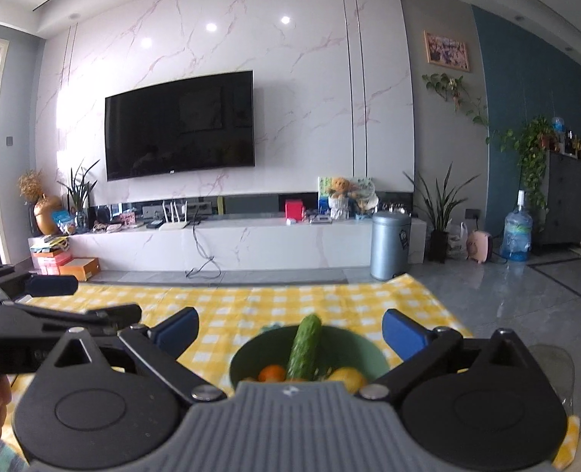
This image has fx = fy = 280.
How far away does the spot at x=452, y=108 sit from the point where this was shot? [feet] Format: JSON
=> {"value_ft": 6.2}
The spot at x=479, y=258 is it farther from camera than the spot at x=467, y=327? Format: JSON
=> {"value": true}
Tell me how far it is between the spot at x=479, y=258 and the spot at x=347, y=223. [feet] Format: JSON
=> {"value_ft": 3.7}
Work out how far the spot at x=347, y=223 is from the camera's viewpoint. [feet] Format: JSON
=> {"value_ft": 6.2}
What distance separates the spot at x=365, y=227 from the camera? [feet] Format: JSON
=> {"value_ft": 6.1}
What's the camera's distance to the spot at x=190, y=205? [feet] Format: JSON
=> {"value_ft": 6.8}
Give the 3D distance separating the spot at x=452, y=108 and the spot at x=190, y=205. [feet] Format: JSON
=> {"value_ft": 7.3}
